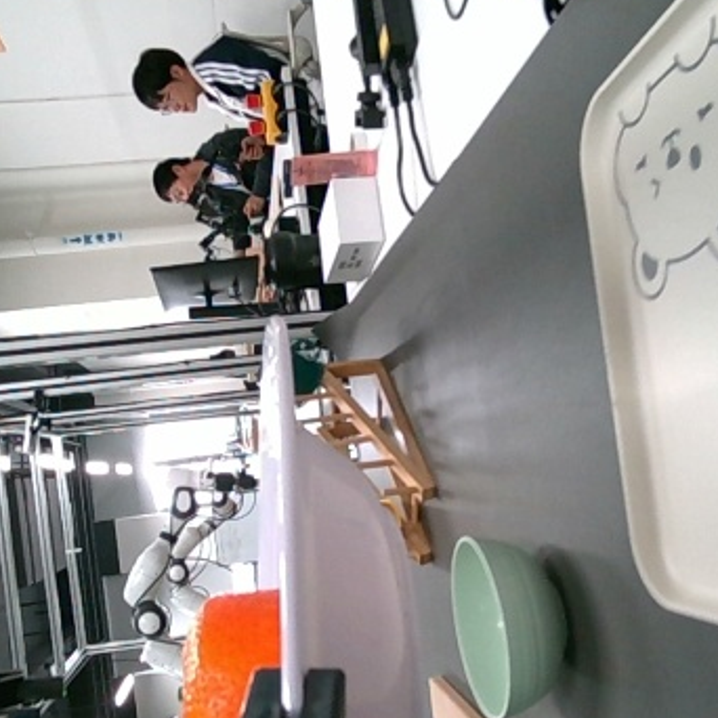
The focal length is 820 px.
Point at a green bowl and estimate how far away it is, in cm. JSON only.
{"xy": [504, 597], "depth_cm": 54.9}
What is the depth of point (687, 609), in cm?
38.9
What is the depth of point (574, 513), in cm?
53.9
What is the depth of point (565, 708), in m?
0.592
